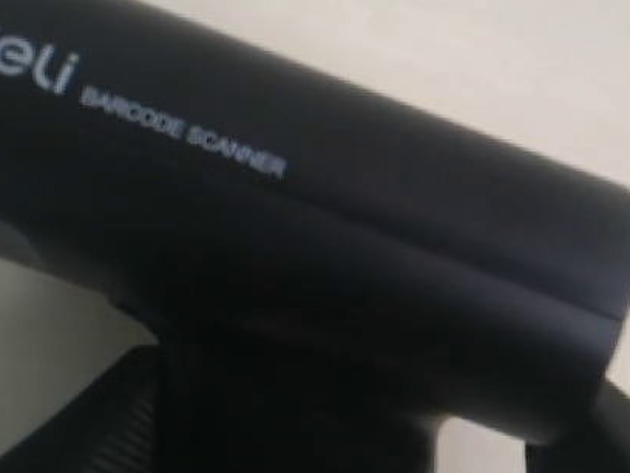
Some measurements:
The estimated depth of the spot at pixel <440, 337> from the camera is 8.9 cm.
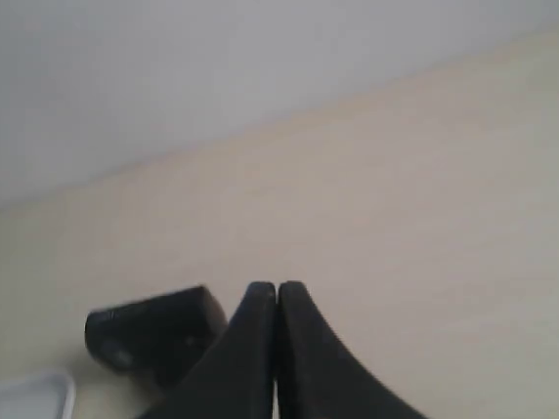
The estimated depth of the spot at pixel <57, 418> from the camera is 40.0 cm.
